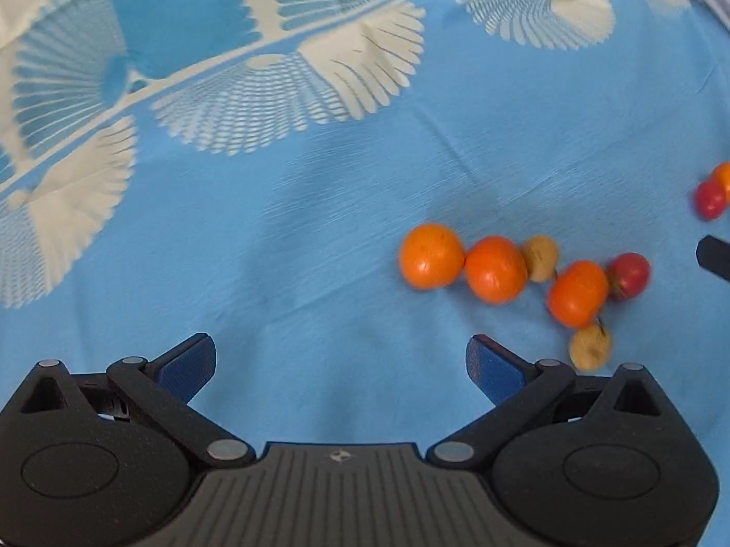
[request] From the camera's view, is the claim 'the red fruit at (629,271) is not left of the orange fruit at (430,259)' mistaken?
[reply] No
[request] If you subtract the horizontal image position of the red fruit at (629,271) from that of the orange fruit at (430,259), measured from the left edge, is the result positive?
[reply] No
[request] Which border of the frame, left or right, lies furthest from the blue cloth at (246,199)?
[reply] Right
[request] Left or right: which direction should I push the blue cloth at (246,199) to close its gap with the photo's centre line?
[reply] Right
